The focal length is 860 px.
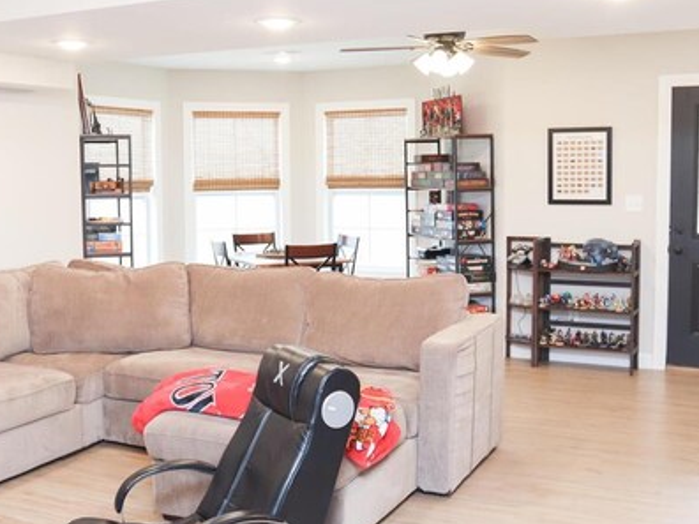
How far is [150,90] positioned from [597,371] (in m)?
4.73

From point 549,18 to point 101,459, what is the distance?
3.28m

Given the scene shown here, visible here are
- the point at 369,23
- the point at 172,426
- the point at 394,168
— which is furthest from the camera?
the point at 394,168

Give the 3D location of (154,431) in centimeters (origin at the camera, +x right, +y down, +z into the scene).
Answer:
(-84, 73, 372)

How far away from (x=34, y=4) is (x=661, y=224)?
15.1ft

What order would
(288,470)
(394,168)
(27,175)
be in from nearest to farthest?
(288,470)
(27,175)
(394,168)

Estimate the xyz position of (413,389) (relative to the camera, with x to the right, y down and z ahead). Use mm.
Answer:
(301, 596, 4087)

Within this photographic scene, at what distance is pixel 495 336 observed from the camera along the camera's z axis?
14.8ft

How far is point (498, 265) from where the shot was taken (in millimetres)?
7224

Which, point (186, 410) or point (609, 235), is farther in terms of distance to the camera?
point (609, 235)

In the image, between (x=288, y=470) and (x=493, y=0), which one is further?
(x=493, y=0)

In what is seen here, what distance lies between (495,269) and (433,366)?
3424 mm

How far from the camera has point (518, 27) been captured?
4665mm

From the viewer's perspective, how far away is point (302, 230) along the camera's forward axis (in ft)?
29.6

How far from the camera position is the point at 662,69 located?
20.9 ft

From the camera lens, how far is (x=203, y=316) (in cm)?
510

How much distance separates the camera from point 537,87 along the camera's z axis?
676 cm

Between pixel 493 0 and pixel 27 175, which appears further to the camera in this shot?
pixel 27 175

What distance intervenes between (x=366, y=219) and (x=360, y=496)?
18.2 ft

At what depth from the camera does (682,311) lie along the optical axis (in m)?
6.50

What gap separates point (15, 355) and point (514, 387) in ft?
10.9

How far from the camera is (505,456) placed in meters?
4.63

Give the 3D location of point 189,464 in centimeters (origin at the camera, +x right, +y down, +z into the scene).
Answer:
(-62, 78, 332)
